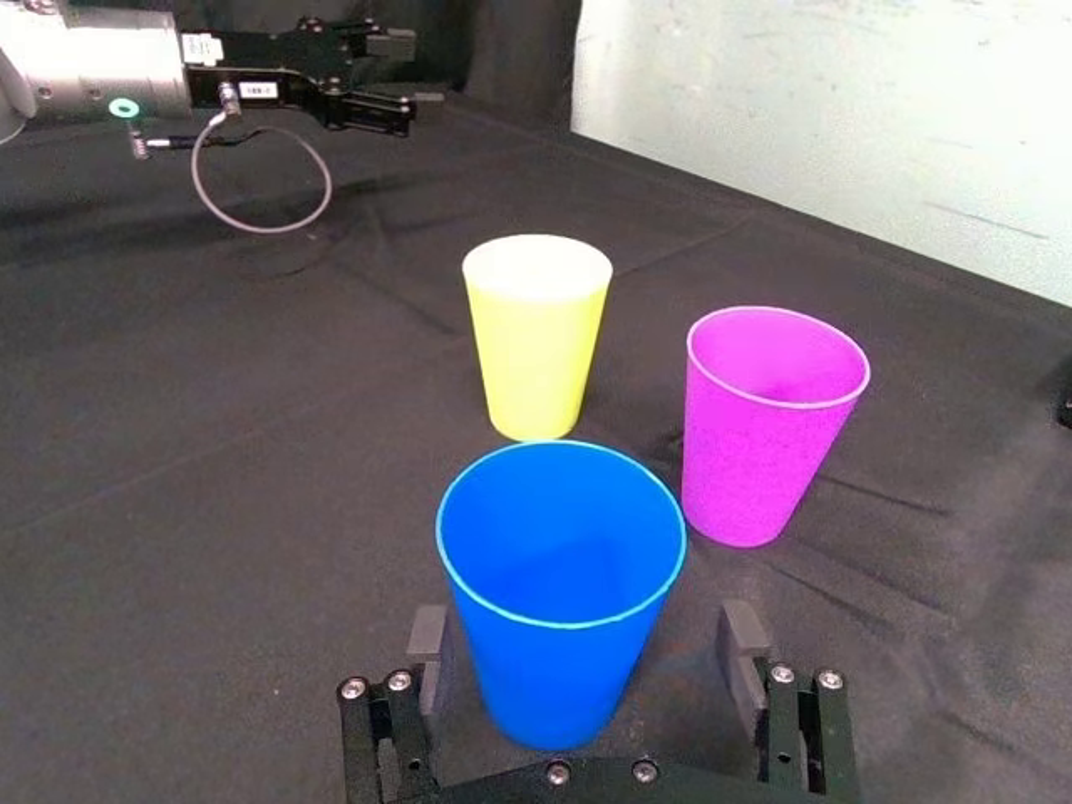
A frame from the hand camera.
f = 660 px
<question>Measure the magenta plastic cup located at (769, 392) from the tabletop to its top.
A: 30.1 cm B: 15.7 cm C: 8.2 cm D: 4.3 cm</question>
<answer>C</answer>
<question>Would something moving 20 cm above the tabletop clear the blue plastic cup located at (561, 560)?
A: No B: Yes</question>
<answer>B</answer>
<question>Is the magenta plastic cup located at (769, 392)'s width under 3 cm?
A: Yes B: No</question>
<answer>B</answer>
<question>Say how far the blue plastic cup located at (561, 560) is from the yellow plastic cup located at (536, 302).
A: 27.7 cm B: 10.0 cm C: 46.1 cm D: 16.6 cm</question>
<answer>B</answer>
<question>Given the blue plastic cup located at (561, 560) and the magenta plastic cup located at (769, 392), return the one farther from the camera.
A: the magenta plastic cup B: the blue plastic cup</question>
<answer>A</answer>
